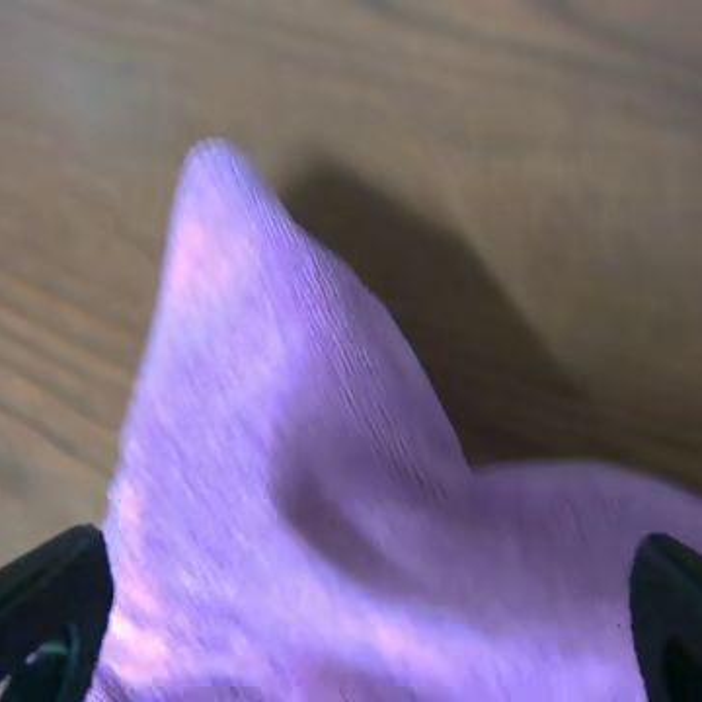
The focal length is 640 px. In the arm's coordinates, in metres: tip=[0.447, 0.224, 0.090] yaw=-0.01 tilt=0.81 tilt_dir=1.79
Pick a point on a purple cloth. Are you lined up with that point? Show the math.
Purple cloth: at (346, 572)
Where the gripper would land if lowered straight down: (438, 582)
Offset right in the picture: about -0.025 m
Offset up in the picture: about 0.003 m
Picture right, in the arm's axes = (cos(yaw), sin(yaw)) = (cos(-0.01), sin(-0.01)) = (1.000, -0.010)
Picture up, in the arm's axes = (-sin(yaw), cos(yaw)) = (0.010, 1.000)
Move = offset right * picture right + offset up * picture up = -0.025 * (1.000, -0.010) + 0.003 * (0.010, 1.000) = (-0.025, 0.003) m
Goal = tip + move = (0.447, 0.224) + (-0.025, 0.003) = (0.422, 0.227) m
Distance to move = sqrt((-0.025)^2 + 0.003^2) = 0.025 m
Lined up (within 0.02 m)? 0.025 >= 0.02, so no
